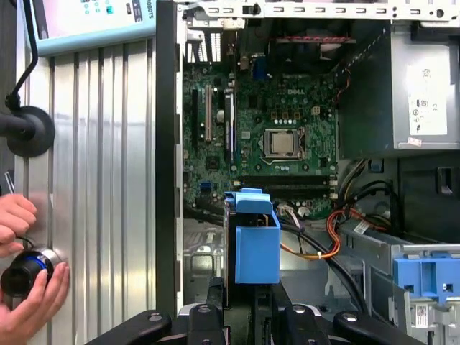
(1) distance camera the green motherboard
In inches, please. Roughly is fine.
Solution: 17
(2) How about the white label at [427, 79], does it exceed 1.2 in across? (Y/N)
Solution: Y
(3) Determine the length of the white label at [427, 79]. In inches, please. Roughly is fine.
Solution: 3
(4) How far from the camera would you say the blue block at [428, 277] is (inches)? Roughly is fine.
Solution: 12
